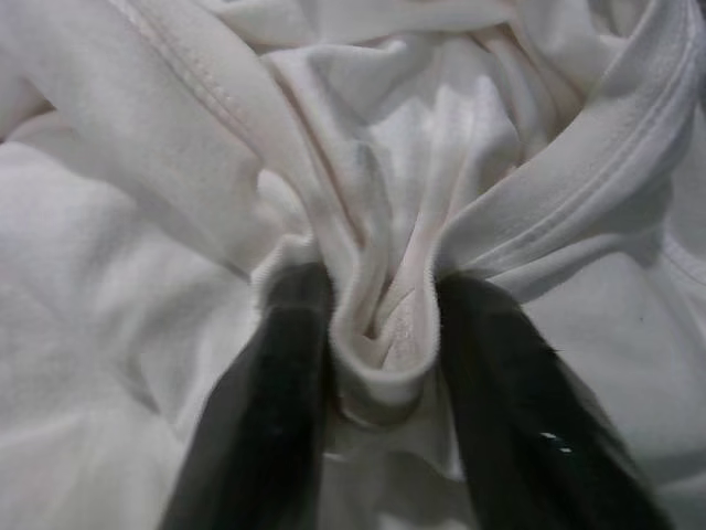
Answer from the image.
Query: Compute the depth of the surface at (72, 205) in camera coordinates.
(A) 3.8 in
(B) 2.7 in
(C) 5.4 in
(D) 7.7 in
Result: A
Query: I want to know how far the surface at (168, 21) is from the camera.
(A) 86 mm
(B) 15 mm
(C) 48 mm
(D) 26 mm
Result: A
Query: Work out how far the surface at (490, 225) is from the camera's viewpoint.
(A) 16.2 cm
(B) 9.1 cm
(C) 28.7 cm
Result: B
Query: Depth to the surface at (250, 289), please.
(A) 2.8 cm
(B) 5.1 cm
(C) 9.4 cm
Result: C
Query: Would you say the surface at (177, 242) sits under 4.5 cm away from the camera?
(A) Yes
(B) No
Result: B
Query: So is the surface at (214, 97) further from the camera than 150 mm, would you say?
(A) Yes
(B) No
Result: B
